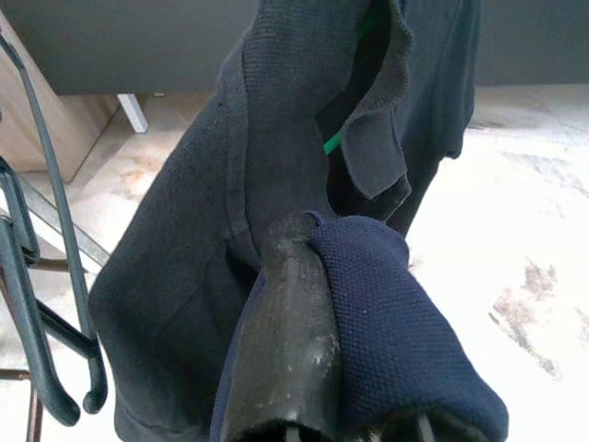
1. Estimate the camera's range to the navy garment @ x=386, y=323. Use cm. Leave out the unit.
5.8
2. For pixel x=130, y=102 and pixel x=372, y=354, whose distance to the camera is larger?
pixel x=130, y=102
3. Going by depth from the camera, is pixel x=524, y=126 the nearer one relative to pixel x=345, y=275?
no
4. How far away from the viewer does pixel x=352, y=296 sit? Use cm. Leave out the unit.
6.1
5. Distance from pixel x=370, y=264 to the navy garment @ x=386, y=323? Use cm. Leave out the unit.
1.2
6. Pixel x=372, y=354 and pixel x=345, y=275: distance? Use cm. Leave out the unit.
1.4
7. depth of pixel x=370, y=264
Use cm. Leave out the unit.
6.7
